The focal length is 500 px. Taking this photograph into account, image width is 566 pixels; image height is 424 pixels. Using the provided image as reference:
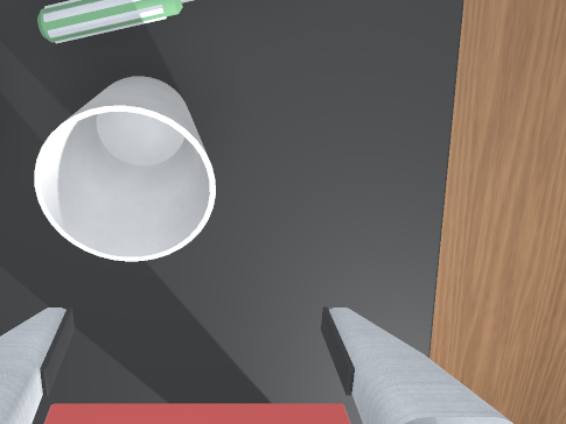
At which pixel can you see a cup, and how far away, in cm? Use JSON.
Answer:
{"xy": [127, 174], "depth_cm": 31.1}

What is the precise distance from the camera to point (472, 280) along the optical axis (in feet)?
4.502

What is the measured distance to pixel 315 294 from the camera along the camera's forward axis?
1.340ft

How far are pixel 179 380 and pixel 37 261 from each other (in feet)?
0.554

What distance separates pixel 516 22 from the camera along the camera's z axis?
1.017 m

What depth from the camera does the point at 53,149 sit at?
9.16 inches

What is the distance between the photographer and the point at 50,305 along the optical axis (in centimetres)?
37.9

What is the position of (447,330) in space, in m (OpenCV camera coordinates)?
(0.432, 0.316, 1.464)

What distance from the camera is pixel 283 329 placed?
0.425 metres

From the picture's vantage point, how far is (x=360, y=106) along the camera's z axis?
0.326m

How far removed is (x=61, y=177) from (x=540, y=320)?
149.5cm

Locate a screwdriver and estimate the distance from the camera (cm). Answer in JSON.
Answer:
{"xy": [152, 1], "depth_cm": 25.3}

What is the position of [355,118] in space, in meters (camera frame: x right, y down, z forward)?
(0.045, -0.060, 0.330)

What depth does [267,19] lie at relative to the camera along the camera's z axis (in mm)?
287
